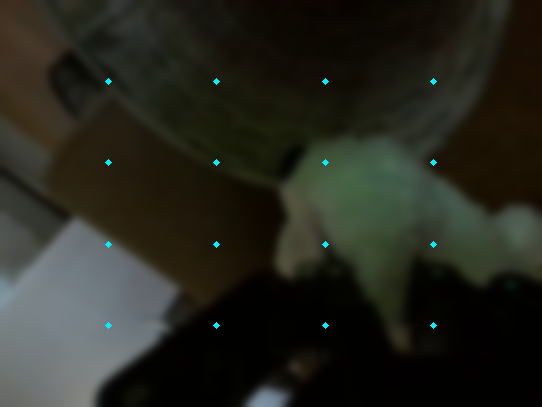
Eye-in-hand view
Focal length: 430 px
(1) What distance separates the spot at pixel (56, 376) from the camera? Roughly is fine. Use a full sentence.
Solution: From where the picture was taken, the spot at pixel (56, 376) is about 208 cm away.
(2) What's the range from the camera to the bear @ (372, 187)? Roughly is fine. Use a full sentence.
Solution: The z-distance from the camera to the bear @ (372, 187) is 17 cm.
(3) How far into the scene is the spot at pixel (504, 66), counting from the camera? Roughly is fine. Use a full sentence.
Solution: In this image, the depth of the spot at pixel (504, 66) is roughly 47 cm.
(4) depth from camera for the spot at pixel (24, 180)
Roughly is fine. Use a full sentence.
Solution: Judging by eye, the spot at pixel (24, 180) is 282 cm from the camera.
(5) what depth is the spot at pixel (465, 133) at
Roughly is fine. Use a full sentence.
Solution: The spot at pixel (465, 133) lies at roughly 55 cm from the camera.
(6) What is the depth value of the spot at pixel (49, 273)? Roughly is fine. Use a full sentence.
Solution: From the lens, the spot at pixel (49, 273) is about 213 cm away.
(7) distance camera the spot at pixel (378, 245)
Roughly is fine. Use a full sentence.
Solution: Looking through the camera, the spot at pixel (378, 245) is about 15 cm away.
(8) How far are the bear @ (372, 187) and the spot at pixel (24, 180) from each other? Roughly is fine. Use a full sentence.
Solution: In the real scene, the bear @ (372, 187) and the spot at pixel (24, 180) are separated by 311 cm, point to point.
